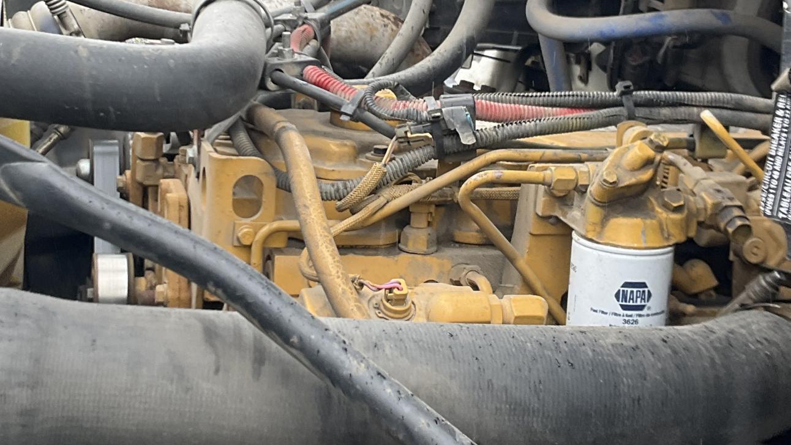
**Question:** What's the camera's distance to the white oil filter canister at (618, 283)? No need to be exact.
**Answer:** Roughly 1.4 m

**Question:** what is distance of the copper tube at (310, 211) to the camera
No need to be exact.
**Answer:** Roughly 1.4 m

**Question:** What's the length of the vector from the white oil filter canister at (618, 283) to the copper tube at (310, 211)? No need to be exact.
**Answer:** Roughly 0.3 m

